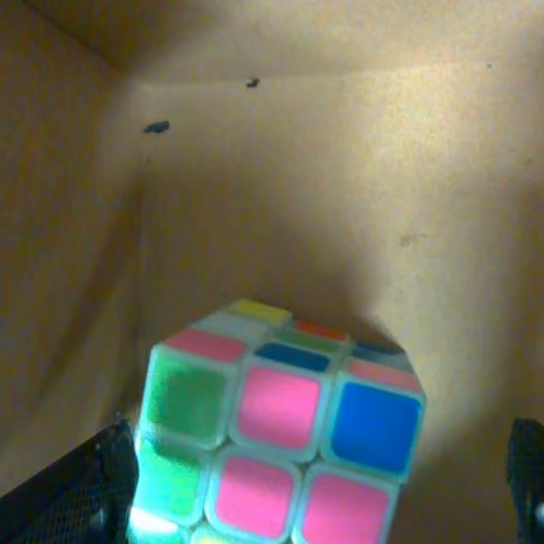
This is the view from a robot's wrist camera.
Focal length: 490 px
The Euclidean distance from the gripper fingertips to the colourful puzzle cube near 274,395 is 0.012 m.
